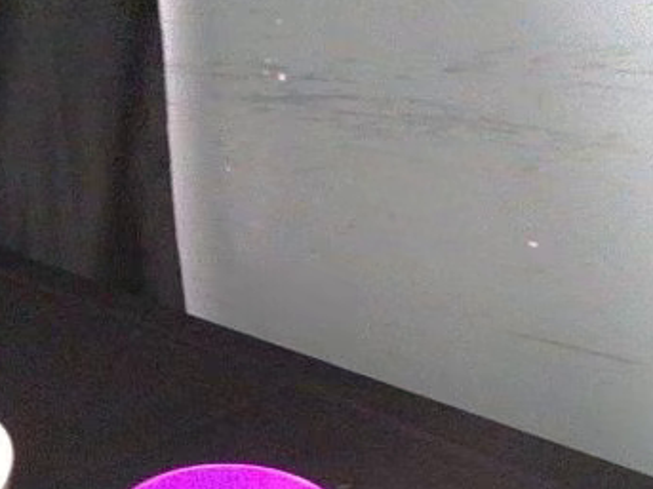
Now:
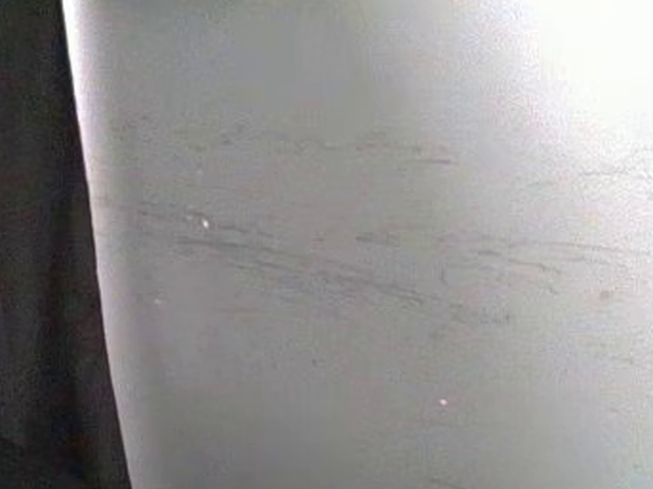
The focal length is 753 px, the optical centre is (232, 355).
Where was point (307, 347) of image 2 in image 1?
[385, 199]
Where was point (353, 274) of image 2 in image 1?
[439, 111]
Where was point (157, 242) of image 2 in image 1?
[230, 105]
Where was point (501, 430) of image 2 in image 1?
[597, 269]
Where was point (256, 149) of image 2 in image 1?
out of view
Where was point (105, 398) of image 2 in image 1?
[171, 264]
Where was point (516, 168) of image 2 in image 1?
out of view
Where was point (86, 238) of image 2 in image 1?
[158, 93]
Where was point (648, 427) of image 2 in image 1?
out of view
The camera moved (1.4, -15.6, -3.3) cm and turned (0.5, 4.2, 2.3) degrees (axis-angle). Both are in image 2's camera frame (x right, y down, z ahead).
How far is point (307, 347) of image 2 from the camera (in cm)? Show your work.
In image 1: (385, 199)
Lens distortion: small
Without the rotation = (385, 199) rotated by (-0.5, -4.2, -2.3) degrees = (322, 203)
Parallax in y = 203 − 347 = -144 px
Pixels from centre = 203 − 355 = -152 px
Depth = (focal length × move down − pixels from centre × move ahead) / parallax = (753 × (-15.6) − (-152) × (-3.3)) / (-144) = (-11746.8 − 501.6) / (-144) = -12248.4 / (-144) = 85.1 cm
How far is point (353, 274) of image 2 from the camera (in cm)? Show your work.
In image 1: (439, 111)
Lens distortion: small
Without the rotation = (439, 111) rotated by (-0.5, -4.2, -2.3) degrees = (371, 115)
Parallax in y = 115 − 274 = -159 px
Pixels from centre = 115 − 355 = -240 px
Depth = (focal length × move down − pixels from centre × move ahead) / parallax = (753 × (-15.6) − (-240) × (-3.3)) / (-159) = (-11746.8 − 792) / (-159) = -12538.8 / (-159) = 78.9 cm
